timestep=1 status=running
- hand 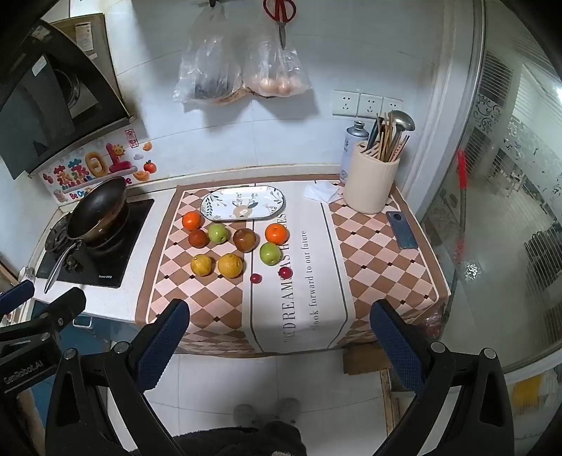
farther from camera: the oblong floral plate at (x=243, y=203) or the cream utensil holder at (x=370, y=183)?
the oblong floral plate
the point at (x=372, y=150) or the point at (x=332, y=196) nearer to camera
the point at (x=372, y=150)
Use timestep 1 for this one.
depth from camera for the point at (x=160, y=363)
0.07 m
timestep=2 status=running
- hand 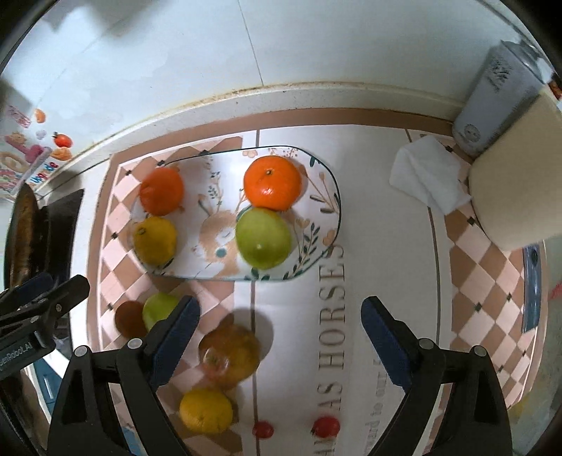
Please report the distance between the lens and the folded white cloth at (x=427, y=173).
0.23 m
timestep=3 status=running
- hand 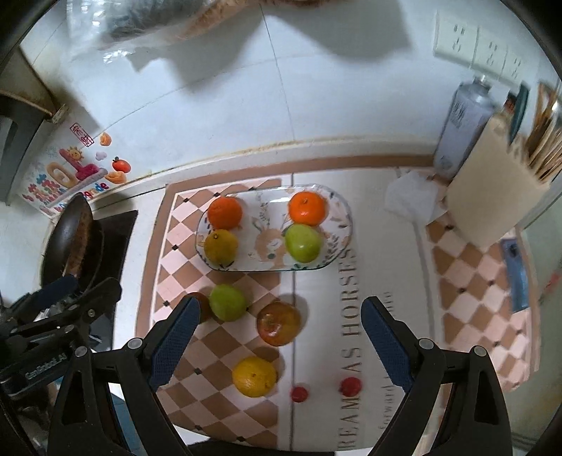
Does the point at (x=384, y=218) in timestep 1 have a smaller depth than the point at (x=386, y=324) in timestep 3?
no
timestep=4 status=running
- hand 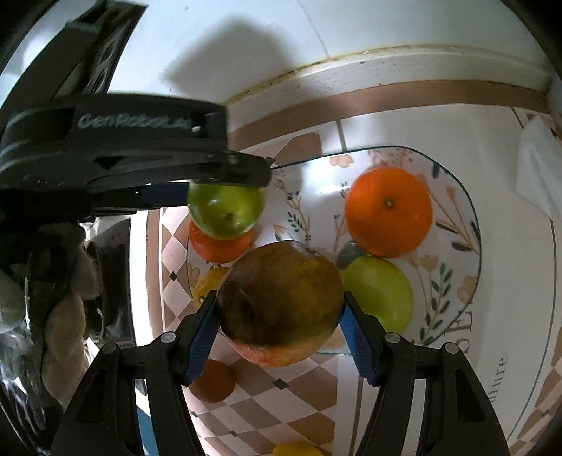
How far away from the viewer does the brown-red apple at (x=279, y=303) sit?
0.08 m
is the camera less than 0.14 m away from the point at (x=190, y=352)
yes
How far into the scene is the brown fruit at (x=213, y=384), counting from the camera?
0.19 m
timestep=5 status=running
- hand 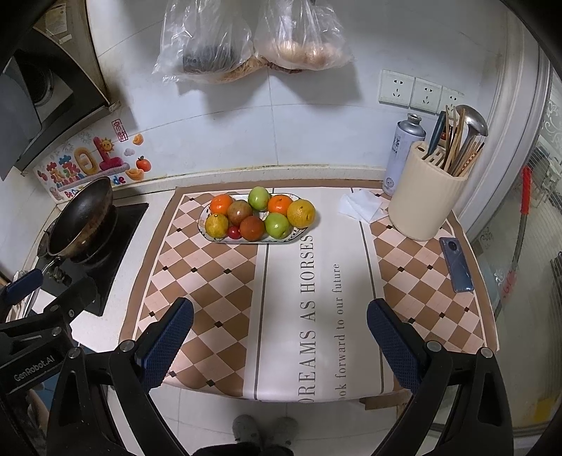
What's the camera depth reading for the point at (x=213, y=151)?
0.57 m
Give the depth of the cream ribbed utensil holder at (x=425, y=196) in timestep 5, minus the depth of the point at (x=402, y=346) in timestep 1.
0.31 m
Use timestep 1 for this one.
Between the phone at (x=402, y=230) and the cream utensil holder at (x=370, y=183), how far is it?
0.19 m
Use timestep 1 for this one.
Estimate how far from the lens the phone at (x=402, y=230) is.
0.63 m
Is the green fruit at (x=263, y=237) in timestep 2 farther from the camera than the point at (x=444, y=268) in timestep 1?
no
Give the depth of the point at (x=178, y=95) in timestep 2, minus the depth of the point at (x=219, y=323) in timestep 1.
-0.22 m
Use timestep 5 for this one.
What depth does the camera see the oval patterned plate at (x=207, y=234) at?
0.50 m
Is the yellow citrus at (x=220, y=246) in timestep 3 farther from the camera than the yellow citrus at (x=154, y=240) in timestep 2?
yes
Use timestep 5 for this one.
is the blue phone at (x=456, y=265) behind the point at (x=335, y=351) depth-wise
yes
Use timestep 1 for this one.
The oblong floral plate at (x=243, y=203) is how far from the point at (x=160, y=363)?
0.68 m
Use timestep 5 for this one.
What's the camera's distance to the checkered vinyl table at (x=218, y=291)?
0.44 m
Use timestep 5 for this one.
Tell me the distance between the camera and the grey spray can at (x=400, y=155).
0.46 m
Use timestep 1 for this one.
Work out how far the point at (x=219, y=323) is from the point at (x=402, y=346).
0.48 m
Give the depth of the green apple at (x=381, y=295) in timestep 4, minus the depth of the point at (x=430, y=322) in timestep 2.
-0.09 m
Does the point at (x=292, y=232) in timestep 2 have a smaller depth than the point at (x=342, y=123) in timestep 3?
yes
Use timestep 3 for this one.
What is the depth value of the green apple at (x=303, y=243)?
0.31 m
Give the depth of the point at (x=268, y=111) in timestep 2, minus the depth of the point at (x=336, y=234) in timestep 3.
-0.06 m
